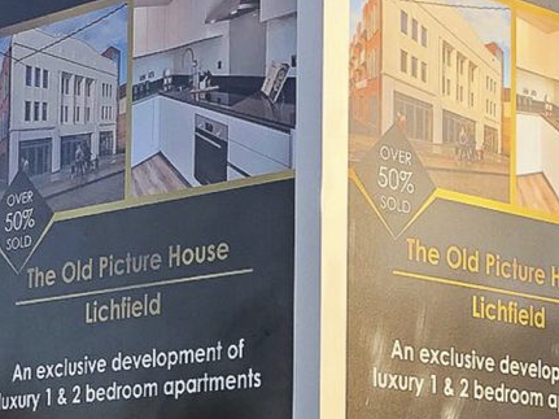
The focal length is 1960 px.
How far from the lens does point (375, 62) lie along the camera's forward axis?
4291 millimetres

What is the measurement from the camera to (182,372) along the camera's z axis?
438cm

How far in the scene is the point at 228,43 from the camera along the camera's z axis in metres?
4.39

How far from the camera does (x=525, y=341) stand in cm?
457

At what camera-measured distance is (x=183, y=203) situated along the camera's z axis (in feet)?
14.5

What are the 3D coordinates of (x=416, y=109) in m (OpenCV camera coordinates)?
(0.31, -0.22, 4.37)

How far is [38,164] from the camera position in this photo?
15.7 ft

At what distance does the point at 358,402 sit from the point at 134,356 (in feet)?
2.05

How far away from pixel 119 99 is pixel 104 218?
0.93ft

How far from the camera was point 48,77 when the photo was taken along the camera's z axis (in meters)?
4.82

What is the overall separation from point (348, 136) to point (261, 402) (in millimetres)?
597

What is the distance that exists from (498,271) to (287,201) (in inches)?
24.1

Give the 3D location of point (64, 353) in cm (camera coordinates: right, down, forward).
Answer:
(-51, 34, 468)

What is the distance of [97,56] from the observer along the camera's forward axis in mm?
4705

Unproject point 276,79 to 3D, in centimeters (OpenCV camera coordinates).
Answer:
(-1, -28, 426)

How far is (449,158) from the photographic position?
444cm

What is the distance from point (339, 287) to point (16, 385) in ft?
3.45

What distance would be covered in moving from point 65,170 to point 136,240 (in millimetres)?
318
